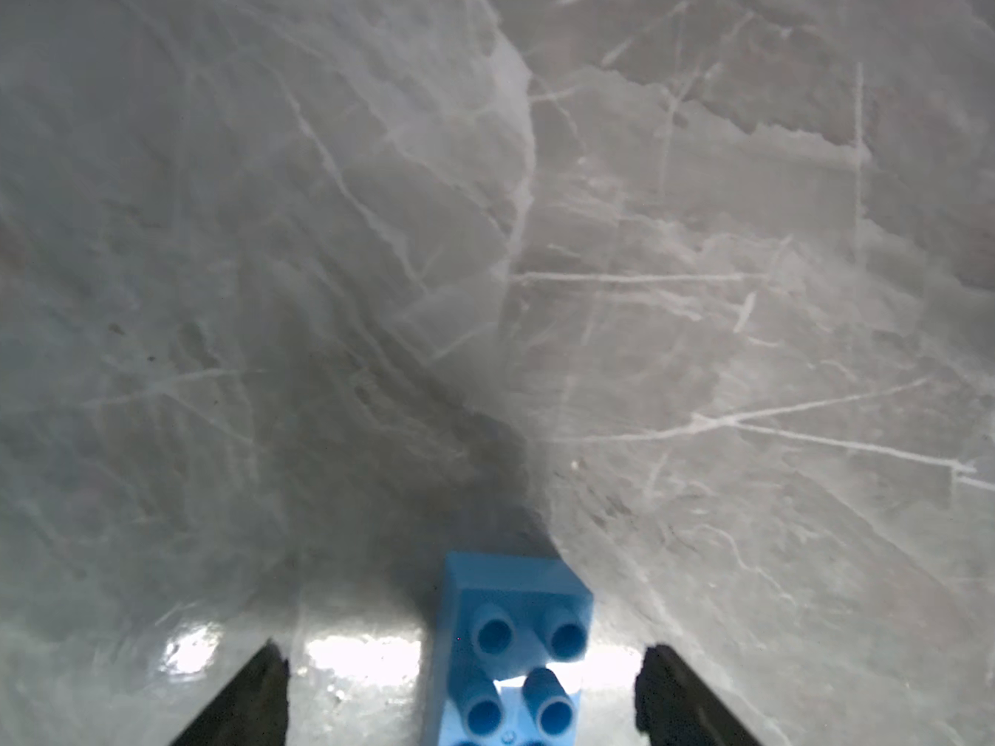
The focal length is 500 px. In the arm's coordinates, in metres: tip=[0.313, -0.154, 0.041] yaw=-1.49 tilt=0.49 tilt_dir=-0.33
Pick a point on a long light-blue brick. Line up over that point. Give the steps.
Long light-blue brick: pixel (504, 712)
Where the gripper would land: (464, 643)
Offset right in the image ≈ 0.008 m
Offset up in the image ≈ -0.013 m
Image right, in the arm's axes = (cos(yaw), sin(yaw)) = (cos(-1.49), sin(-1.49)) = (0.081, -0.997)
Image up, in the arm's axes = (-sin(yaw), cos(yaw)) = (0.997, 0.081)
Move = offset right · image right + offset up · image up = 0.008 · (0.081, -0.997) + (-0.013) · (0.997, 0.081) = (-0.012, -0.009) m
Goal = tip + move = (0.313, -0.154) + (-0.012, -0.009) = (0.301, -0.163) m
Length of the move = √((-0.012)² + (-0.009)²) = 0.015 m
Lined up before the move (within 0.02 m)? 0.015 < 0.02, so yes
